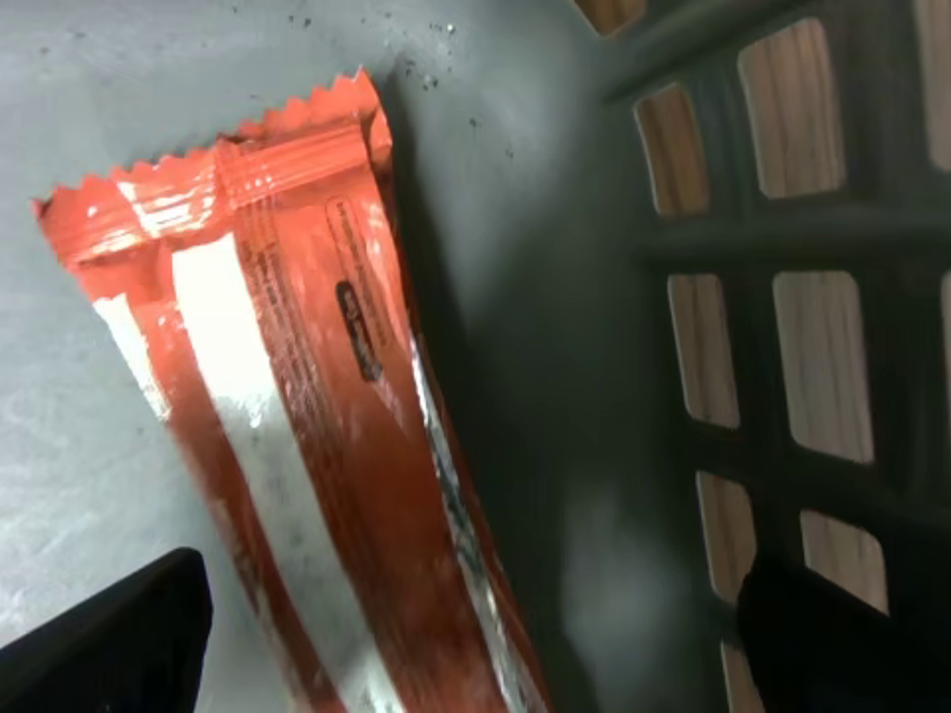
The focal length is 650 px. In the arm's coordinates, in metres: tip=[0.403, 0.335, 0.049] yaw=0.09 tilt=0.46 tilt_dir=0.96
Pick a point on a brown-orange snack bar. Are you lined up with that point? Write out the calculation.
Brown-orange snack bar: pixel (224, 246)
Spot straight below the gripper: (458, 574)
Gap right in the image ≈ -0.032 m
Gap up in the image ≈ 0.049 m
Image right, in the arm's axes = (cos(yaw), sin(yaw)) = (cos(0.09), sin(0.09)) = (0.996, 0.090)
Image up, in the arm's axes = (-sin(yaw), cos(yaw)) = (-0.090, 0.996)
Move = gap right × image right + gap up × image up = -0.032 × (0.996, 0.090) + 0.049 × (-0.090, 0.996) = (-0.036, 0.046) m
New position = tip + move = (0.403, 0.335) + (-0.036, 0.046) = (0.367, 0.381) m
Distance to move = √((-0.036)² + 0.046²) = 0.058 m
Lined up (within 0.02 m)? 0.058 ≥ 0.02, so no
